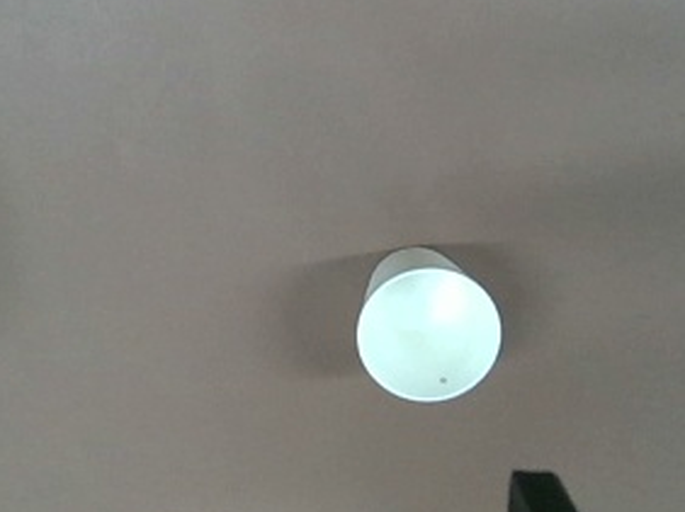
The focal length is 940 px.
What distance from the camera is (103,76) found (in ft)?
1.845

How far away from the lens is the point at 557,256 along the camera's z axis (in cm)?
59.8

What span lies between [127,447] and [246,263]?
0.150 meters

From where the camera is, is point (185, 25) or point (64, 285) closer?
point (185, 25)

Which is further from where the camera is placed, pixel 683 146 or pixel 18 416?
pixel 18 416

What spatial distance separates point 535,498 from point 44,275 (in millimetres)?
503

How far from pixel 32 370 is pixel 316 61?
0.273 metres

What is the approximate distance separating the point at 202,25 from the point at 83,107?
3.55 inches

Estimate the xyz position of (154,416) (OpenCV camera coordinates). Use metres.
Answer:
(-0.124, 0.104, 0.623)

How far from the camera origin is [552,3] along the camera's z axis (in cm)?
55.6

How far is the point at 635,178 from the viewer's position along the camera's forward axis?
1.921 ft

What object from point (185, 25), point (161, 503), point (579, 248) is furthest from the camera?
point (161, 503)

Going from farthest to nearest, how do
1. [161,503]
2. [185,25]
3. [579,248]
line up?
[161,503], [579,248], [185,25]

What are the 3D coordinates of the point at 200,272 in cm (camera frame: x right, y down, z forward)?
(-9.1, 1.0, 59.7)

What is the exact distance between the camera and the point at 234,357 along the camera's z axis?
613 mm

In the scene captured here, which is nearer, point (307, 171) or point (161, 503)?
point (307, 171)

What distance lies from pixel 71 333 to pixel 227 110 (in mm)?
178

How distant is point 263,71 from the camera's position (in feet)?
1.849

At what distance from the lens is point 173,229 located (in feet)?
1.933

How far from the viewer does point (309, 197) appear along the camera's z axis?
586mm

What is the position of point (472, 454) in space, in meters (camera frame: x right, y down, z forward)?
(0.083, 0.128, 0.634)

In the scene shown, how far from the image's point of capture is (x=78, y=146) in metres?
0.574

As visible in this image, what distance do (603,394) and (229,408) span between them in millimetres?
241
